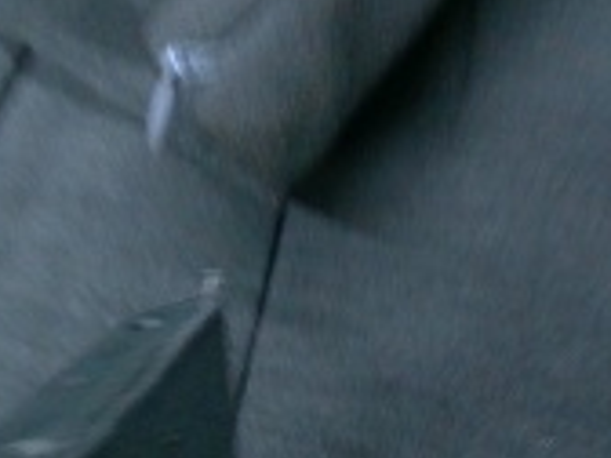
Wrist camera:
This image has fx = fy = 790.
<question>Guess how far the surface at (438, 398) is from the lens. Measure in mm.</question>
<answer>134 millimetres.</answer>
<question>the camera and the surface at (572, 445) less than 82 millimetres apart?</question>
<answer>No.</answer>
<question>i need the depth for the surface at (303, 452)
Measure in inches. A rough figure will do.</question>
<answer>5 inches.</answer>
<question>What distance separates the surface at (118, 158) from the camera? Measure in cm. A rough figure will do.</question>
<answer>16 centimetres.</answer>
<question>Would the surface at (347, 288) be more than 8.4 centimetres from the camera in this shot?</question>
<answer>Yes.</answer>
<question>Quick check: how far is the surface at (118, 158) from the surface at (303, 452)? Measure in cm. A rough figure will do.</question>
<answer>7 centimetres.</answer>
